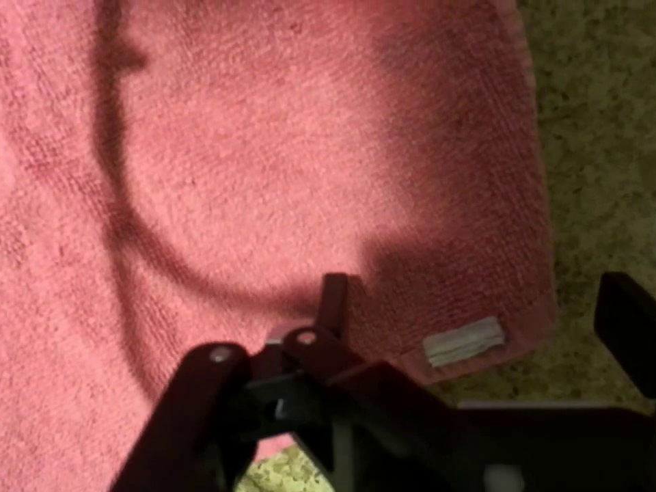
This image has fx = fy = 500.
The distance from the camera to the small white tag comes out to 15.8 centimetres.
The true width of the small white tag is 1.0 centimetres.
